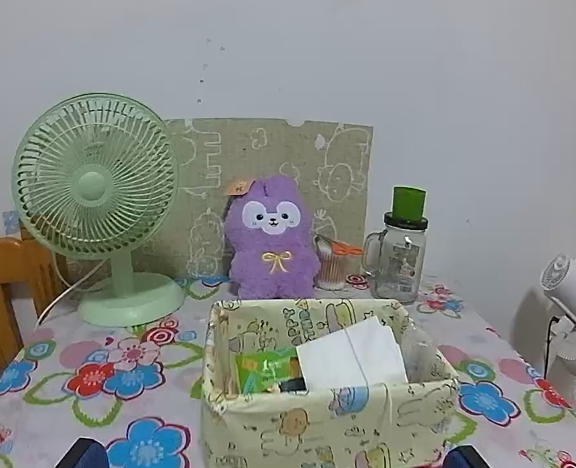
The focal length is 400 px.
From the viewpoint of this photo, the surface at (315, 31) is 64.6 cm away.
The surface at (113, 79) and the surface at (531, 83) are 82.3 cm apart.
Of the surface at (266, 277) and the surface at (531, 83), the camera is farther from the surface at (531, 83).
